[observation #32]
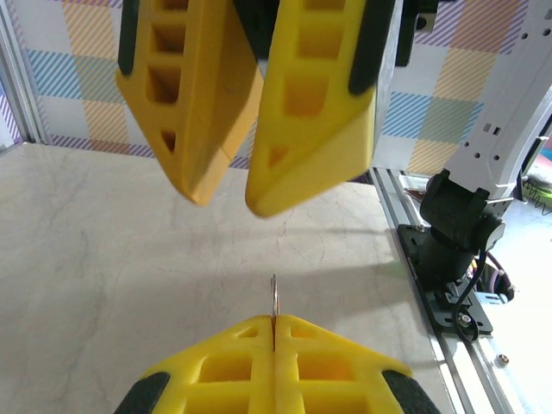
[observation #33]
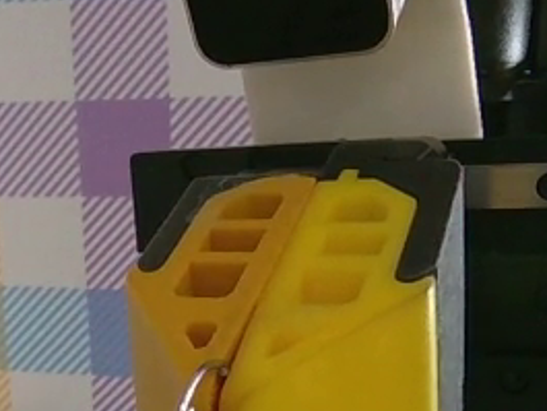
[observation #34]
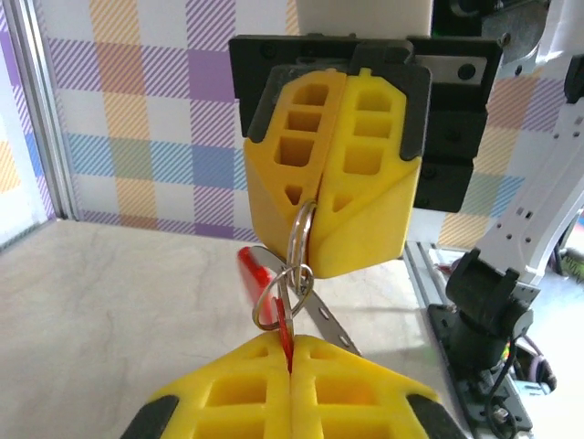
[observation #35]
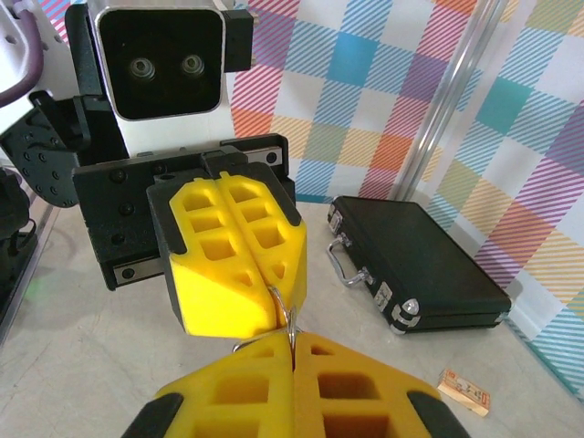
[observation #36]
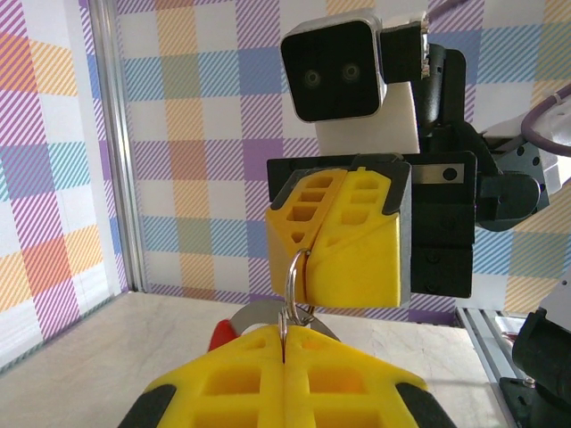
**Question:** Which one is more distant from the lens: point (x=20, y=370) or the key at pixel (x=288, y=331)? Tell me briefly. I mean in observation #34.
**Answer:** Point (x=20, y=370) is further away.

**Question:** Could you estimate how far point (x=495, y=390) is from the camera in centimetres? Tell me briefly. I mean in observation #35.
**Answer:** 47.9 cm.

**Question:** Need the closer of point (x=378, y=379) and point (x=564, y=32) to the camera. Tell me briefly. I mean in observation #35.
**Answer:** Point (x=378, y=379) is closer to the camera.

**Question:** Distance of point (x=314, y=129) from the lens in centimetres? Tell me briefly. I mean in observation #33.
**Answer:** 18.9 cm or so.

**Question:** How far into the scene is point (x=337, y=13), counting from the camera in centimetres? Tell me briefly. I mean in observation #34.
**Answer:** Depth: 13.6 cm.

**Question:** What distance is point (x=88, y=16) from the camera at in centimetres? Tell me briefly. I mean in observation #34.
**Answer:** 63.9 cm or so.

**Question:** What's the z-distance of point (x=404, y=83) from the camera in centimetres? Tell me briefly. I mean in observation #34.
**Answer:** 10.9 cm from the camera.

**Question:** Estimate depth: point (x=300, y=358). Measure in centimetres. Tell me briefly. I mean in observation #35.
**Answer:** About 7.7 cm.

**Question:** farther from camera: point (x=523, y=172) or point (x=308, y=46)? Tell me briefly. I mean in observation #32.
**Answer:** Point (x=523, y=172), I'd say.

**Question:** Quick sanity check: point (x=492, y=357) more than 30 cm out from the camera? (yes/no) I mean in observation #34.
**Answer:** Yes.

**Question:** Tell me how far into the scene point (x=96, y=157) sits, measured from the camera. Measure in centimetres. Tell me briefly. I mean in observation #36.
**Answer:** Roughly 75.8 cm from the viewpoint.

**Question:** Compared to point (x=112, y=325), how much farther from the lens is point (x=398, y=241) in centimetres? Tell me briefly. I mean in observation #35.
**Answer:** About 19.6 cm.

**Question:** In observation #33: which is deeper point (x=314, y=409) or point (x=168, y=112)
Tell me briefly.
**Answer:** I'd go with point (x=168, y=112).

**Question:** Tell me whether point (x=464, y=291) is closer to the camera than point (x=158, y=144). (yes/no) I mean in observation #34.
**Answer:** Yes.

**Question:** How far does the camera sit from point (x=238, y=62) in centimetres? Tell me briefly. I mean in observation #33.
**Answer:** Close to 17.3 cm.

